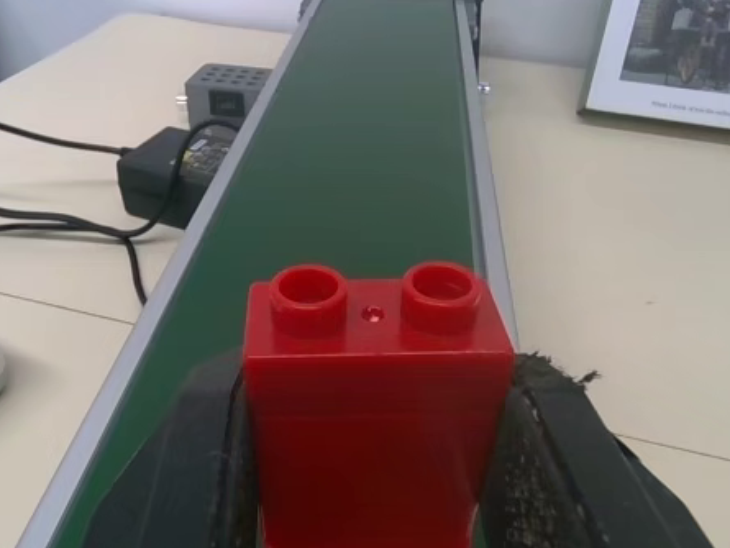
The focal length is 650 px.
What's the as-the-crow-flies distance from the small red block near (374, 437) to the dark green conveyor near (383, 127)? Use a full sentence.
Taking depth into account, the small red block near (374, 437) and the dark green conveyor near (383, 127) are 20.1 cm apart.
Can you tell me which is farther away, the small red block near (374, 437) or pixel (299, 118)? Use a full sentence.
In this photo, of the small red block near (374, 437) and pixel (299, 118), the more distant one is pixel (299, 118).
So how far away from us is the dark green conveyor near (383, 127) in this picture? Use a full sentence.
The z-distance from the camera to the dark green conveyor near (383, 127) is 26.8 cm.
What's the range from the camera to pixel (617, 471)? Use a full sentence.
Along the camera's viewing axis, pixel (617, 471) is 6.7 cm out.
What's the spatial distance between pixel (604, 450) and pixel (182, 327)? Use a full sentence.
Measured in 3D, the distance from pixel (604, 450) to pixel (182, 327) is 11.5 cm.
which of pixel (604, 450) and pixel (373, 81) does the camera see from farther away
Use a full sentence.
Out of pixel (604, 450) and pixel (373, 81), the one further from the camera is pixel (373, 81).
